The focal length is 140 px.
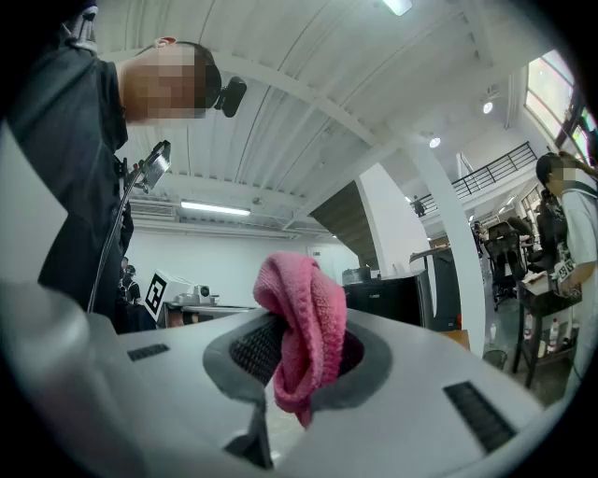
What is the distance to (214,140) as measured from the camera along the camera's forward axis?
4.497 ft

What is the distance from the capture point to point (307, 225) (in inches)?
151.68

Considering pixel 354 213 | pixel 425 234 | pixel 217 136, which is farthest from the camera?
pixel 425 234

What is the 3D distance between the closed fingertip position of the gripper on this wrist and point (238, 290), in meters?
3.604

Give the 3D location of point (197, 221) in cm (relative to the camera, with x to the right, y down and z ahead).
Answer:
(-249.8, -36.3, 311.0)

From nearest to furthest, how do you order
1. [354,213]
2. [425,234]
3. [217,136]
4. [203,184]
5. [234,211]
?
1. [217,136]
2. [203,184]
3. [234,211]
4. [354,213]
5. [425,234]

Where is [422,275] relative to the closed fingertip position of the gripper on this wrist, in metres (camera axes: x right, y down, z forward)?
(0.638, 0.147, 0.452)

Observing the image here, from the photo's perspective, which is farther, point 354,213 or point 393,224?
point 354,213

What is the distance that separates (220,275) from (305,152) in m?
3.138

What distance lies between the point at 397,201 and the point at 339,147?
2047 mm

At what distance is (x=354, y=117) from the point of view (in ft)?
4.260

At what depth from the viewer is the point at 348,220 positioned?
3.001m

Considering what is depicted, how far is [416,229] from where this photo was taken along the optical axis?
10.272 feet

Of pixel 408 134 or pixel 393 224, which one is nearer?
pixel 408 134

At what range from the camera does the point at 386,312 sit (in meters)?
0.564

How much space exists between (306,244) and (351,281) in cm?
209.0

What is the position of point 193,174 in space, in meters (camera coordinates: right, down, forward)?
(-1.586, -0.955, 1.781)

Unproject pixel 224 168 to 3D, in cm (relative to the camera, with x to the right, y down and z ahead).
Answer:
(-106.7, -99.8, 183.1)

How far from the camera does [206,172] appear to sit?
180.5cm

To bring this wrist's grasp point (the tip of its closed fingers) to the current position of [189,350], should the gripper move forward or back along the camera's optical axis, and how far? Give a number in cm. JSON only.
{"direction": "back", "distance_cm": 6.2}

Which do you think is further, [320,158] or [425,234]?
[425,234]

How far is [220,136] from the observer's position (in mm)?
1347

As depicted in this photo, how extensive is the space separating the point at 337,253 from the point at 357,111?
453.6 cm

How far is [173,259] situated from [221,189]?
2.136 m

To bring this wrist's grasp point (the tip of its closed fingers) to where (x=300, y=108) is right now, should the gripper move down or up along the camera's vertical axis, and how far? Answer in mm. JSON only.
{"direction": "up", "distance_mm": 1410}

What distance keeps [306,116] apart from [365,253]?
3491 mm

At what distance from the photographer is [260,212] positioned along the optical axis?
314.6cm
